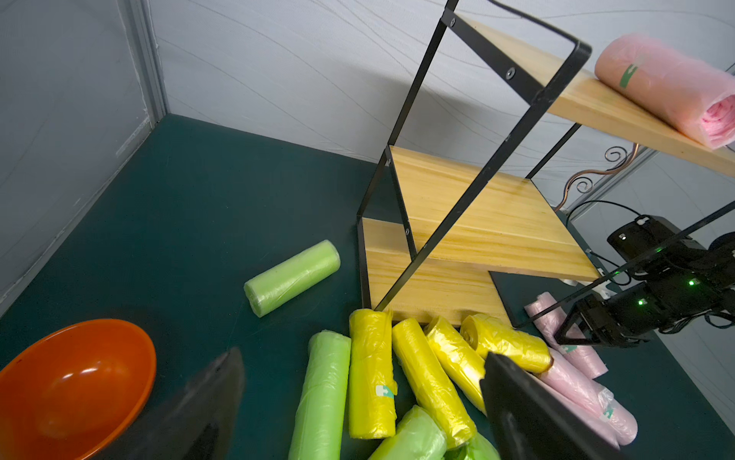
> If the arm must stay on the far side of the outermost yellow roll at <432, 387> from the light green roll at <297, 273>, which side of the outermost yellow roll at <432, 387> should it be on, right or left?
Right.
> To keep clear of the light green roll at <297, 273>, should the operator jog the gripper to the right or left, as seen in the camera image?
Right.
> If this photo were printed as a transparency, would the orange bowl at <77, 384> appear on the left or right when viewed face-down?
Right.
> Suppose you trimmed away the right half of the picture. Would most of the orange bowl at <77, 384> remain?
Yes.
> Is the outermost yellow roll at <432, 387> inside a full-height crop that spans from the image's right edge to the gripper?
Yes.
